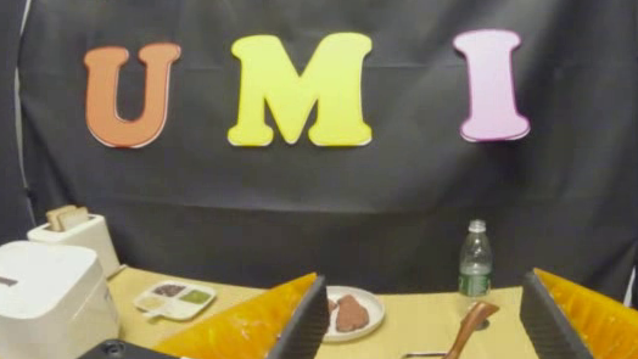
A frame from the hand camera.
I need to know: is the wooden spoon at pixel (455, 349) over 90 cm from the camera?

no

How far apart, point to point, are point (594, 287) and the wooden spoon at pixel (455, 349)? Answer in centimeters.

73.1 cm

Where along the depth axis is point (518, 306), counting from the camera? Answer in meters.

0.716 m

